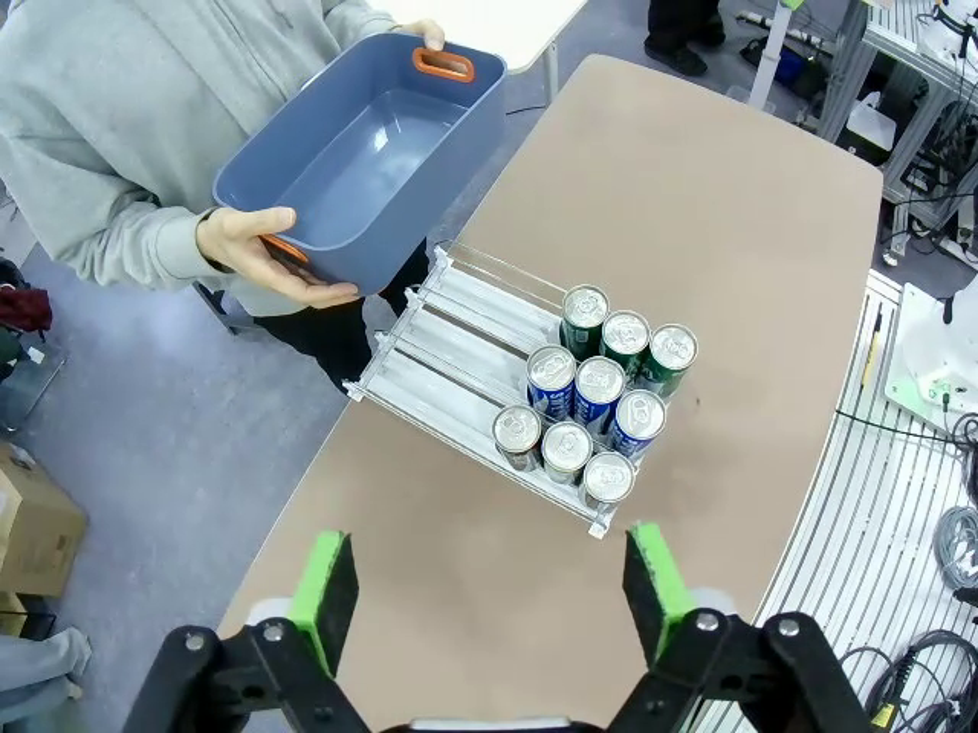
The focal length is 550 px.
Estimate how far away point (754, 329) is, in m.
0.70
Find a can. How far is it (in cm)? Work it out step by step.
Location: (552, 367)
Edges: (527, 382), (572, 382)
Size in pixels = 572 - 527 = 45 px
True size ≈ 4.6 cm
Depth = focal length × true size / size in pixels = 550 × 4.6 / 45 = 56.2 cm
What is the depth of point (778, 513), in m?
0.62
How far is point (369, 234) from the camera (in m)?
0.43
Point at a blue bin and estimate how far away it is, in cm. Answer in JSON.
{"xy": [372, 151], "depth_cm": 58.4}
